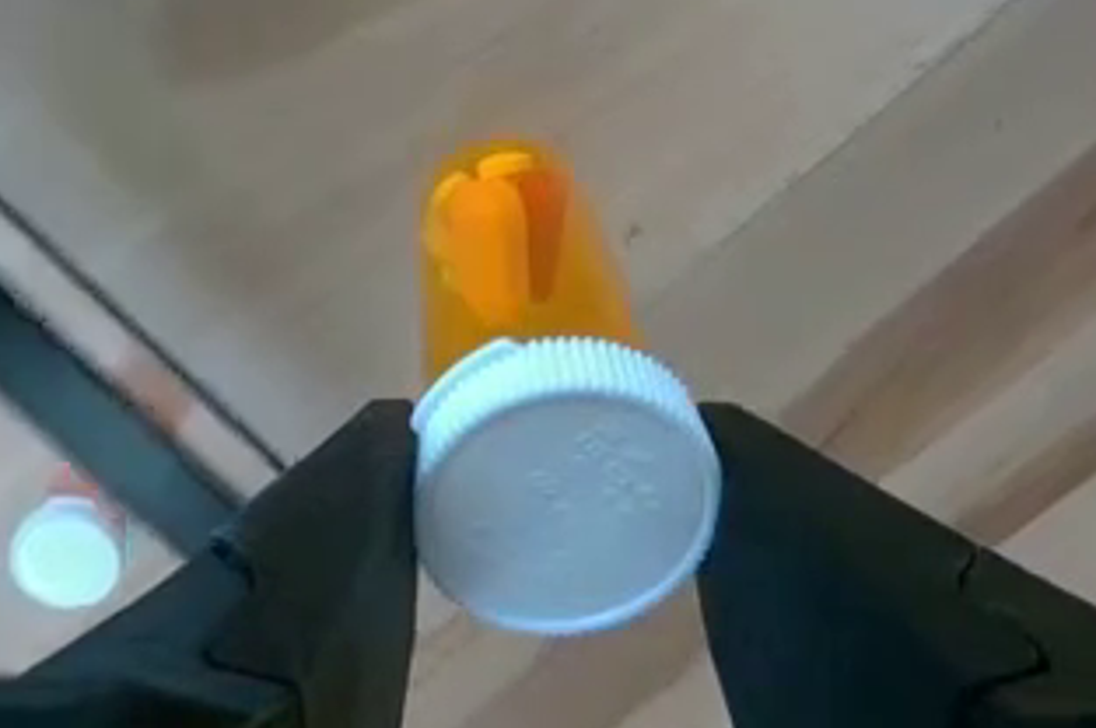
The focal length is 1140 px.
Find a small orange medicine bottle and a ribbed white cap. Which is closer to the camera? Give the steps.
Small orange medicine bottle: pixel (569, 460), depth ~ 9.7 cm
Ribbed white cap: pixel (68, 554), depth ~ 28.3 cm
Depths: 9.7 < 28.3
Closer to the camera: small orange medicine bottle
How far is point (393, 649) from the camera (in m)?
0.088
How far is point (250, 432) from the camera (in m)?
0.169
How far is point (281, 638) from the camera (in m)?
0.063
